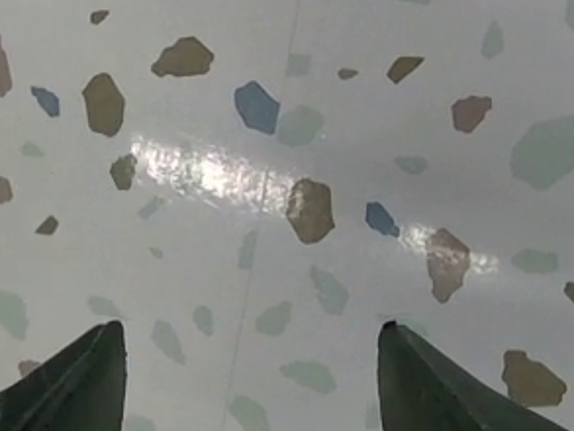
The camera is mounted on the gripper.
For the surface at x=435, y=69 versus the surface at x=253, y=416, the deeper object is the surface at x=253, y=416.
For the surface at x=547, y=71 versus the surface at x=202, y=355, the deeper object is the surface at x=202, y=355.
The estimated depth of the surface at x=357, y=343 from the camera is 22.9 cm.
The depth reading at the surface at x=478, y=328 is 21.6 cm.
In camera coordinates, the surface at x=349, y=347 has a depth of 23.0 cm.
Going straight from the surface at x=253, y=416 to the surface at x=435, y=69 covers 12.2 cm.
